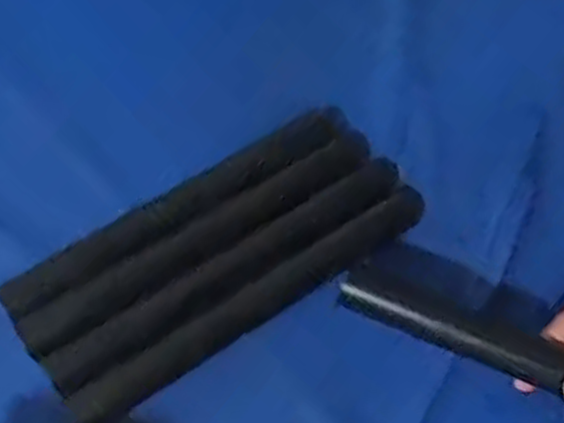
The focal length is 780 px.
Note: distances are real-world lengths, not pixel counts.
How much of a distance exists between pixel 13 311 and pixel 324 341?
6.69 inches

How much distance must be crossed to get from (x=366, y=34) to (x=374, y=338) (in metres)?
0.243

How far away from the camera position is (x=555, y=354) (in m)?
0.396

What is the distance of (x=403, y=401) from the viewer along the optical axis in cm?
41.5

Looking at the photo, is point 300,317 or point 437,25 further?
point 437,25

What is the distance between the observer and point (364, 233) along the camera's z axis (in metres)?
0.436

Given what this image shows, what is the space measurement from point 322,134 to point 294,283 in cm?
10.1

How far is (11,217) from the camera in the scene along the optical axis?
0.481 m

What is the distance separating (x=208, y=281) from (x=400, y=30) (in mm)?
249

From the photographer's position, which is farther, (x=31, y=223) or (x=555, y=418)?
(x=31, y=223)

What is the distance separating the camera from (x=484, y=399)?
409 mm

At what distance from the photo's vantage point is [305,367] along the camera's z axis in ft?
1.390

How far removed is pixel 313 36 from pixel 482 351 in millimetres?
285

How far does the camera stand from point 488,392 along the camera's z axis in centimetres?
41.0

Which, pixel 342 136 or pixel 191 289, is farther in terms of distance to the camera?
pixel 342 136

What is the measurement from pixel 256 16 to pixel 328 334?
0.281m

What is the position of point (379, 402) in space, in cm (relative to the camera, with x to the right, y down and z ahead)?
(5.2, 10.2, 41.6)

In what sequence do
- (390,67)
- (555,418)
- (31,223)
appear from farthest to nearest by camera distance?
(390,67)
(31,223)
(555,418)

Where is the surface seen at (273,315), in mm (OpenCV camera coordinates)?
(-5, 58, 432)

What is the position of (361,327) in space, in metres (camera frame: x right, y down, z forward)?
(0.044, 0.064, 0.425)

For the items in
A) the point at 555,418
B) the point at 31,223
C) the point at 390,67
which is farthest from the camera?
the point at 390,67

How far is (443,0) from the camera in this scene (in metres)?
0.581

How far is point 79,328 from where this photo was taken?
1.402 ft
